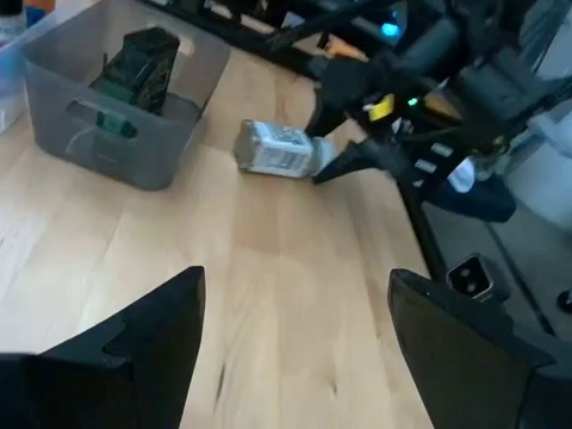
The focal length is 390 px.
<question>what is distance of pixel x=100, y=188 to the camera</question>
<answer>About 12.4 inches.</answer>
<question>what is distance of pixel x=417, y=42 to the camera</question>
<answer>About 15.0 inches.</answer>
<question>what is distance of pixel x=538, y=350 to the camera</question>
<answer>About 2.5 inches.</answer>
